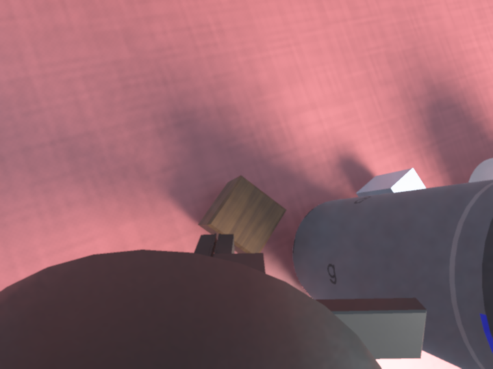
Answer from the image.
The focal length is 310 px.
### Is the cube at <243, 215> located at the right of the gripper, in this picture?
yes

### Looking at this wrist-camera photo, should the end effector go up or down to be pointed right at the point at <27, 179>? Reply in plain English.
To aim directly at the point at <27, 179>, the end effector must shift, in its own camera frame, up.

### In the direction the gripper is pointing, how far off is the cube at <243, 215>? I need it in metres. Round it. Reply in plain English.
The along-axis distance from the fingertips to the cube at <243, 215> works out to 0.02 metres.

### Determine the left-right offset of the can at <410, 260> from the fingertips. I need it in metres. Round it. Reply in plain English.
Compared with the fingertips, the can at <410, 260> sits off to the side by 0.07 metres right.

